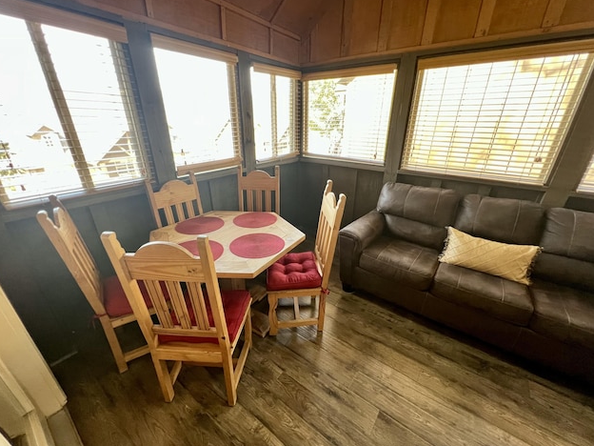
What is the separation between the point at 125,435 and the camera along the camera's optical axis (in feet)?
3.98

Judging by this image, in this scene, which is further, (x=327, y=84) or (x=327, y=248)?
(x=327, y=84)

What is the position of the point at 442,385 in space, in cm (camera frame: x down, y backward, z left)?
(101, -145, -91)

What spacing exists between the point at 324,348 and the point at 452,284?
3.38 ft

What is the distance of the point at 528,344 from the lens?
149 centimetres

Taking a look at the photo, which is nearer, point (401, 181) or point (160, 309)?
point (160, 309)

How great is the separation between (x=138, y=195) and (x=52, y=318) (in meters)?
0.92

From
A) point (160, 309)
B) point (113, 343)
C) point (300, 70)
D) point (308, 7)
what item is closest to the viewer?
point (160, 309)

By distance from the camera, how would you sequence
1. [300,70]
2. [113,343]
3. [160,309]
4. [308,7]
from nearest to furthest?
[160,309] → [113,343] → [308,7] → [300,70]

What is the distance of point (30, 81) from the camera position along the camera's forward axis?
4.13 ft

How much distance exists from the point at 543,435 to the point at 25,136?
3.19 metres

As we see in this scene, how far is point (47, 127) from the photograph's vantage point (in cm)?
135

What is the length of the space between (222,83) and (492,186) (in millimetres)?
2632

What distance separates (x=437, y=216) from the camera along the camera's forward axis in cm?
209

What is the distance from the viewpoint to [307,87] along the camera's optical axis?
285 centimetres

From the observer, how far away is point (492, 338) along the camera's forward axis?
1614mm

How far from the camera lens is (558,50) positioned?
1.62m

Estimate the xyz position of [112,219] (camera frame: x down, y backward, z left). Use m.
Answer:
(-0.03, -1.68, 1.31)

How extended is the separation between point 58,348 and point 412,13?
12.1 feet

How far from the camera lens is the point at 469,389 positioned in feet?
4.70

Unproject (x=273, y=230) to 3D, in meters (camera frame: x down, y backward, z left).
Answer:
(0.05, -1.79, 0.18)

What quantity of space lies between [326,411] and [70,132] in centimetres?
222

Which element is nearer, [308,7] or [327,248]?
[327,248]
